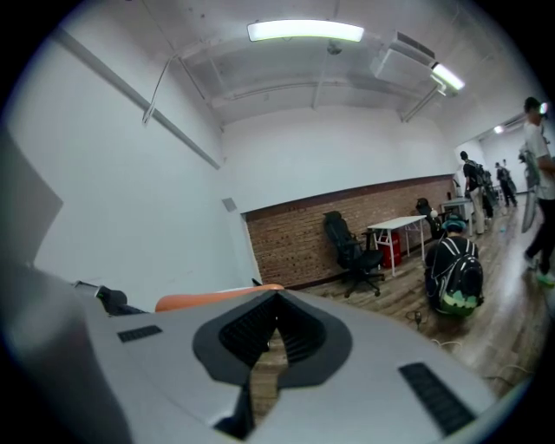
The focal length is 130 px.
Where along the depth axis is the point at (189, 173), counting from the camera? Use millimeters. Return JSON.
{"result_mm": 1100}
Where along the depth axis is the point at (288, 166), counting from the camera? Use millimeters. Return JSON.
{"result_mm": 1897}
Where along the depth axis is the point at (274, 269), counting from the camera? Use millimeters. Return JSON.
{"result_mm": 2052}
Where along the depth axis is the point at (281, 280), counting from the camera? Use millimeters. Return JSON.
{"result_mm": 2044}
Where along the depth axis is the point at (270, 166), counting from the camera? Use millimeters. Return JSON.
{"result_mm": 1906}
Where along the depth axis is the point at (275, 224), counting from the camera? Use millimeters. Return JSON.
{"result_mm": 2052}
